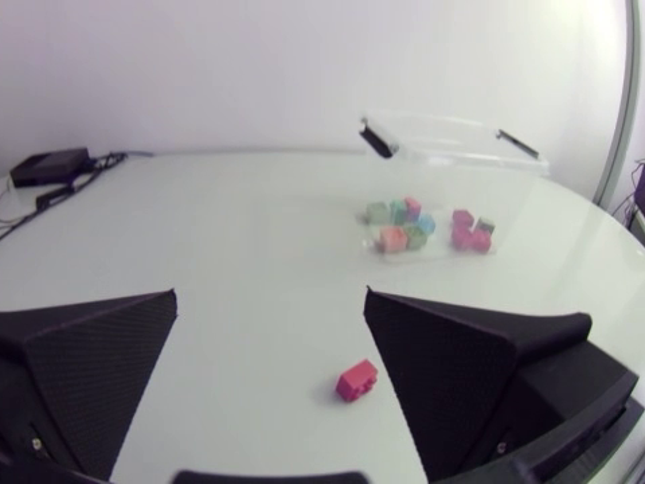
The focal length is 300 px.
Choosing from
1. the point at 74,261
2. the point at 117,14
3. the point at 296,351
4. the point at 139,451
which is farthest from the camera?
the point at 117,14

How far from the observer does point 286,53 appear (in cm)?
60.3

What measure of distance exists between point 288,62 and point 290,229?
0.42 m

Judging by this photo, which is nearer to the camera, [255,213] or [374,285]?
[374,285]

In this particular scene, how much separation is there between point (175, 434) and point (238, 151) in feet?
2.22

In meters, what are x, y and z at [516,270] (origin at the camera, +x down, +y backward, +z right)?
(0.055, -0.448, 0.337)

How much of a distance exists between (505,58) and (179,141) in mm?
964

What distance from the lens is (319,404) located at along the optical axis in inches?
10.41

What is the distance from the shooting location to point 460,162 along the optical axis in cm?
32.4

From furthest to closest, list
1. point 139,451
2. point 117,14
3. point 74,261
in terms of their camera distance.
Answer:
point 117,14, point 74,261, point 139,451

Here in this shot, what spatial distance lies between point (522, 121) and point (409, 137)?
2.068ft

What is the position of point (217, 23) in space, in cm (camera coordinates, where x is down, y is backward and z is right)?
(-49.4, -52.8, -21.9)

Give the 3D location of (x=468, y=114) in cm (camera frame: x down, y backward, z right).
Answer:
(-34.9, -75.6, 43.6)

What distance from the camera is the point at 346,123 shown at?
73.4 cm

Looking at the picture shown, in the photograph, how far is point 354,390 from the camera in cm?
25.1

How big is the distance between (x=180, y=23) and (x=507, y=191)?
737mm

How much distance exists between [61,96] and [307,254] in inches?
31.33

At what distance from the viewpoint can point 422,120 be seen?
47.3 centimetres

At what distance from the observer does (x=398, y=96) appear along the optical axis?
705 mm

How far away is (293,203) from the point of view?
1.809 feet

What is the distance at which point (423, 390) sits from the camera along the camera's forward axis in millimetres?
73

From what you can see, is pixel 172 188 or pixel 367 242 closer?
pixel 367 242
